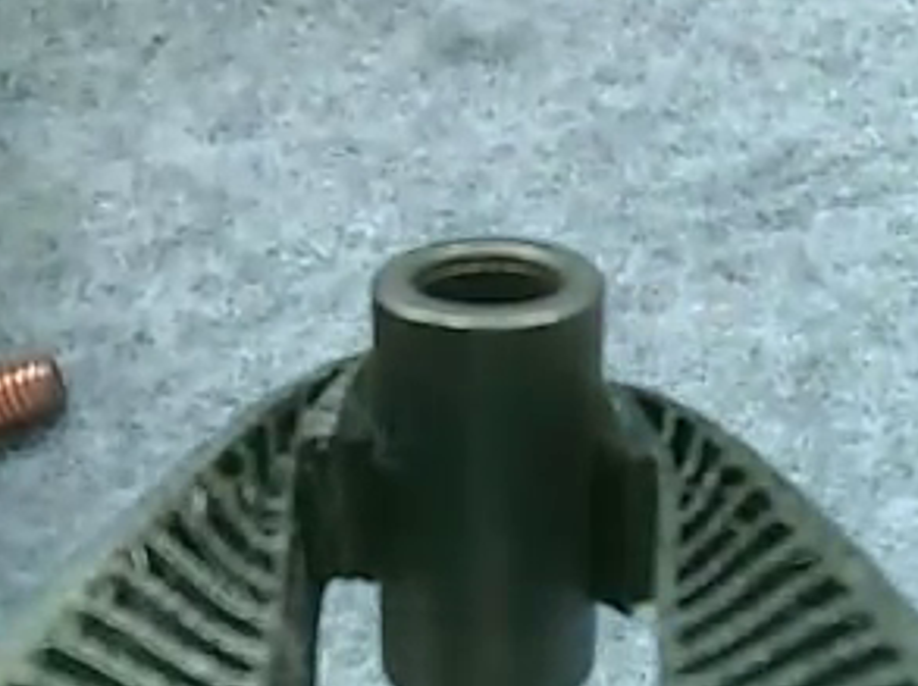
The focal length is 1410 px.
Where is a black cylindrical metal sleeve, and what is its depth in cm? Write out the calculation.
Pixel: (487, 399)
Edges: (383, 482), (593, 482)
Size in pixels = 593 - 383 = 210 px
Actual size ≈ 1.7 cm
Distance = focal length * actual size / size in pixels = 1410 * 1.7 / 210 = 11.4 cm
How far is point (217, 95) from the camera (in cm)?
22.8
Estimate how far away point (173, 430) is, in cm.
19.9
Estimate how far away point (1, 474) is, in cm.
19.7
